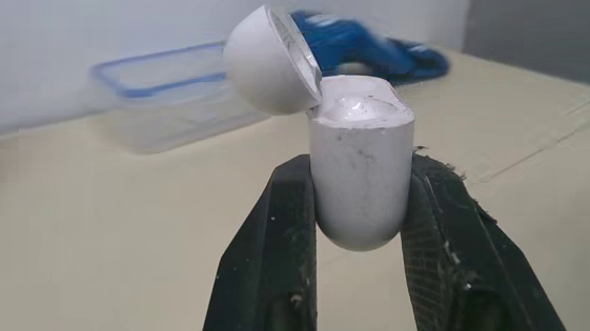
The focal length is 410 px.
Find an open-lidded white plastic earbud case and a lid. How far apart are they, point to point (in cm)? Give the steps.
Open-lidded white plastic earbud case: pixel (360, 121), depth ≈ 7.7 cm
Lid: pixel (273, 71), depth ≈ 7.5 cm
Difference across the image ≈ 1.8 cm
Depth difference = 7.7 - 7.5 = 0.2 cm
Total distance = sqrt(difference across the image^2 + depth difference^2) = sqrt(1.8^2 + 0.2^2) = 1.8 cm
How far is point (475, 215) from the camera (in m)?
0.069
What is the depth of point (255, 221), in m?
0.072
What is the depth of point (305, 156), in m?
0.092
